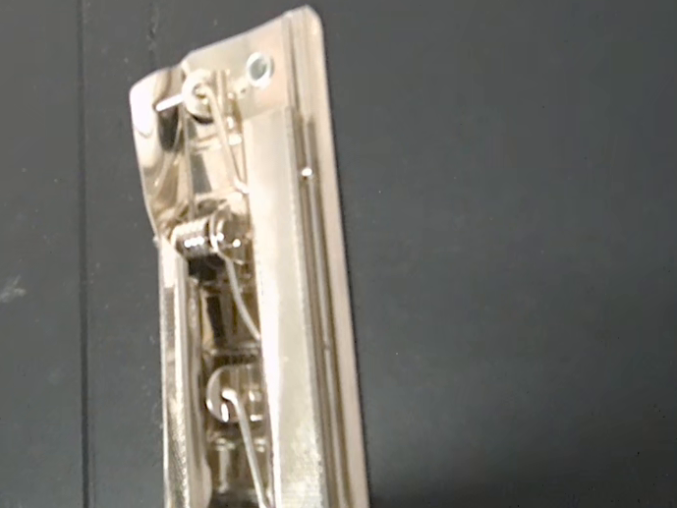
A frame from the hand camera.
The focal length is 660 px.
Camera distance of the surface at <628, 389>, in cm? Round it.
9 centimeters
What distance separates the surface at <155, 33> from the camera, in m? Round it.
0.13 meters
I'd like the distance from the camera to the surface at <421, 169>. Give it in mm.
105 millimeters
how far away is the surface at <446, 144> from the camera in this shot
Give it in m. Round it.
0.10 meters
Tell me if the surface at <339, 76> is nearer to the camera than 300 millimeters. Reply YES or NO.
YES
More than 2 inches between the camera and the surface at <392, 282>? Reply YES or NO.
YES
